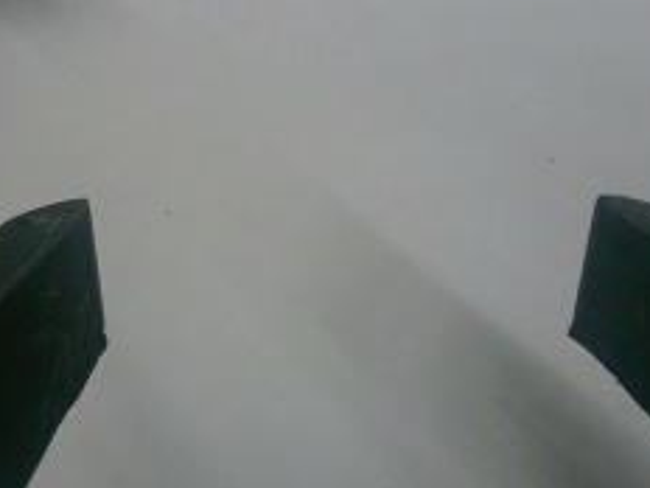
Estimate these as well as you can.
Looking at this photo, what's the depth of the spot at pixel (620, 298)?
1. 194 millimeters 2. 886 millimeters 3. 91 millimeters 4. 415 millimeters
3.
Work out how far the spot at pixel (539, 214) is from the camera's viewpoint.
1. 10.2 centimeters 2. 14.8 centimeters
2.
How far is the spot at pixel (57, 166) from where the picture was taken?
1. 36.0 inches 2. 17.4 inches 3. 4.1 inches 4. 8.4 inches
4.
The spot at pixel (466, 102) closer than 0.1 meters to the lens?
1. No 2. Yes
1.
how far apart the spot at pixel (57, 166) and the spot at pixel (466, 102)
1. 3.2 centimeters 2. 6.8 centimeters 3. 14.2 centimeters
3.
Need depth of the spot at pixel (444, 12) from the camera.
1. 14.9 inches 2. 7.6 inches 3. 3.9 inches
2.
